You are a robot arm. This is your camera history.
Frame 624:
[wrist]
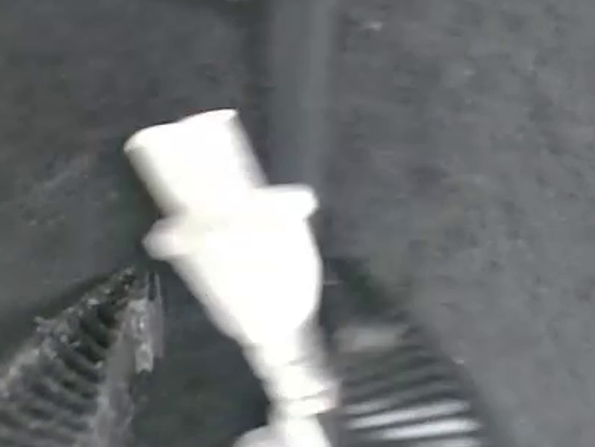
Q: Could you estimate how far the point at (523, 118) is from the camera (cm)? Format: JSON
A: {"answer_cm": 11.9}
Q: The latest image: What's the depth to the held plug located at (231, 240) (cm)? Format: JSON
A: {"answer_cm": 10.6}
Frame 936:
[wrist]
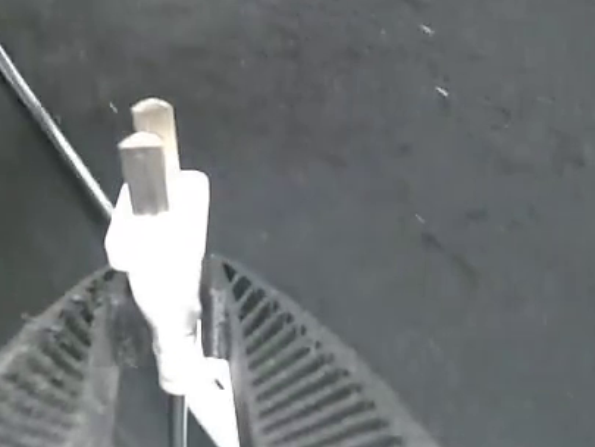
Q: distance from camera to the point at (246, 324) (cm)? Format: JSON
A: {"answer_cm": 11.0}
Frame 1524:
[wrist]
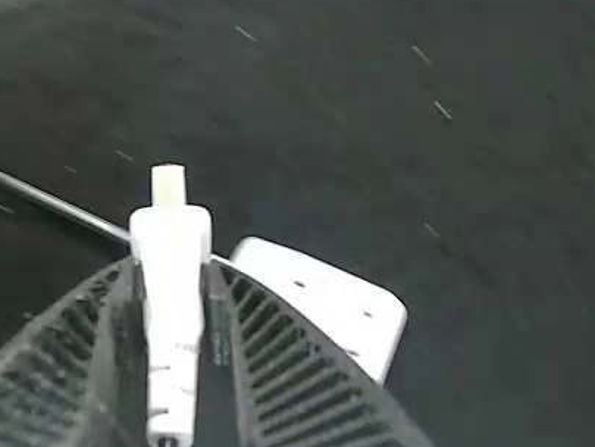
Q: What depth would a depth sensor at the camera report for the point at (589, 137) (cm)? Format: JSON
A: {"answer_cm": 24.8}
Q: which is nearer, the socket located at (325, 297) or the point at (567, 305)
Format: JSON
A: {"answer": "socket located at (325, 297)"}
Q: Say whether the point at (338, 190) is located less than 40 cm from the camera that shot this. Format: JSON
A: {"answer": true}
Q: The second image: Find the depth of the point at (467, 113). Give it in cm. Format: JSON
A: {"answer_cm": 23.5}
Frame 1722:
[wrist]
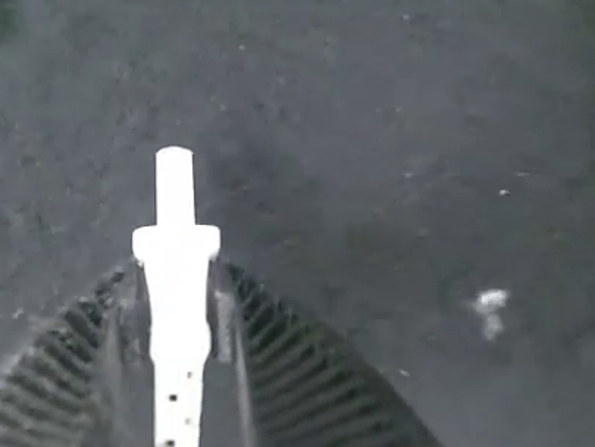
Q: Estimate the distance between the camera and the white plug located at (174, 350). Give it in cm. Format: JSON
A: {"answer_cm": 12.2}
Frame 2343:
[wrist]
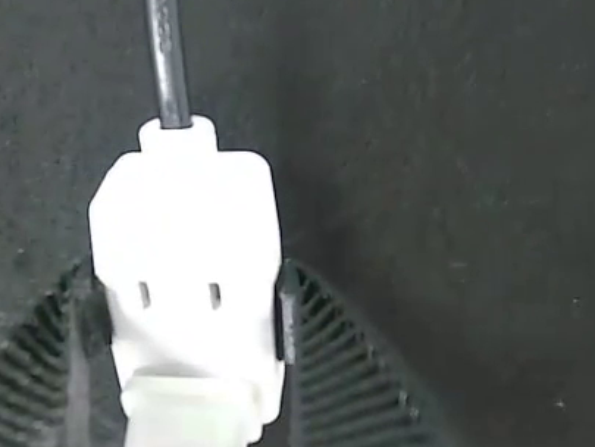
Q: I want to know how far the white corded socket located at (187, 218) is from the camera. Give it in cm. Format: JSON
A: {"answer_cm": 11.3}
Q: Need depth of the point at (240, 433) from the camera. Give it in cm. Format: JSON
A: {"answer_cm": 11.7}
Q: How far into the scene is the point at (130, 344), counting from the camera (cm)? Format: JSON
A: {"answer_cm": 11.9}
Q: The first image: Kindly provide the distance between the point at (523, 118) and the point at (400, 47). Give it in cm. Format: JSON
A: {"answer_cm": 2.7}
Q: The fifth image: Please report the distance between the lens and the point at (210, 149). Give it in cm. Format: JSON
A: {"answer_cm": 11.4}
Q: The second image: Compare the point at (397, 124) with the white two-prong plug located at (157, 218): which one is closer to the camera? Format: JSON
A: {"answer": "white two-prong plug located at (157, 218)"}
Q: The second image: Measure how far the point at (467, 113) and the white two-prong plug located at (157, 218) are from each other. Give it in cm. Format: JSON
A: {"answer_cm": 15.3}
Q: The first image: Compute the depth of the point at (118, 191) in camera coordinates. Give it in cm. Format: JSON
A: {"answer_cm": 10.6}
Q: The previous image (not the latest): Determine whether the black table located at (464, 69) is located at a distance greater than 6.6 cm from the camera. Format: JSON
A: {"answer": true}
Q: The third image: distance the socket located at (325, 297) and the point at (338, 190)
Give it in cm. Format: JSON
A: {"answer_cm": 4.1}
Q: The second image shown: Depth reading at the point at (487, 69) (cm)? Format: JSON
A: {"answer_cm": 24.0}
